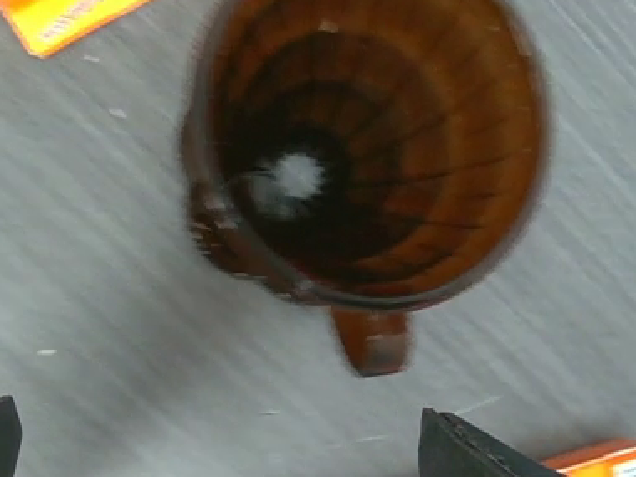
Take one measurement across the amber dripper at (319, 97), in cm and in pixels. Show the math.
Real size: about 10.3 cm
Edge pixels: (211, 18), (514, 241)
Apparent size = sqrt((514 - 211)^2 + (241 - 18)^2) = 376 px
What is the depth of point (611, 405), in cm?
30.6
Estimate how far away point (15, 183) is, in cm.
26.0
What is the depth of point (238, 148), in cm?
25.3
